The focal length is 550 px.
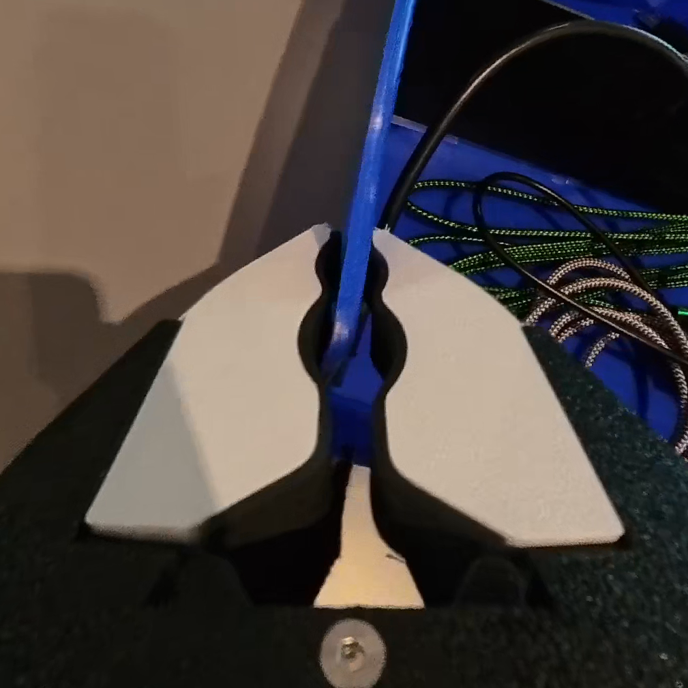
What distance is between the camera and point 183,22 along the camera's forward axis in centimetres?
21.7

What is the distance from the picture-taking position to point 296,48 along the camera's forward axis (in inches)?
9.02

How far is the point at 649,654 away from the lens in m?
0.06

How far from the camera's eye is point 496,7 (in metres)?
0.17

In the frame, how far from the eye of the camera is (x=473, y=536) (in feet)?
0.22

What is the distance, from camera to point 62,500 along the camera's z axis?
7.0cm

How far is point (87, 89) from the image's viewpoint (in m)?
0.20
